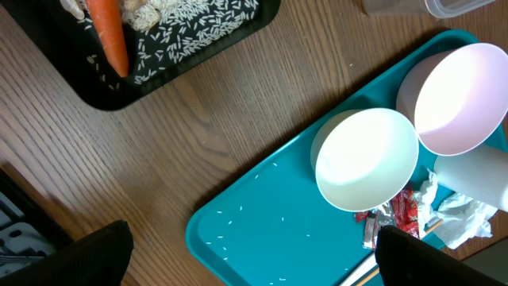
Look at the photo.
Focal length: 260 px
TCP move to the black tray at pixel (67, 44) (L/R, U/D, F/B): 162 mm to the left, 52 mm up and 166 mm forward
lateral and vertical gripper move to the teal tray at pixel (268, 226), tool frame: 18 mm to the right and 170 mm down
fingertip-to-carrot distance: 203 mm
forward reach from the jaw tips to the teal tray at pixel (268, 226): 180 mm
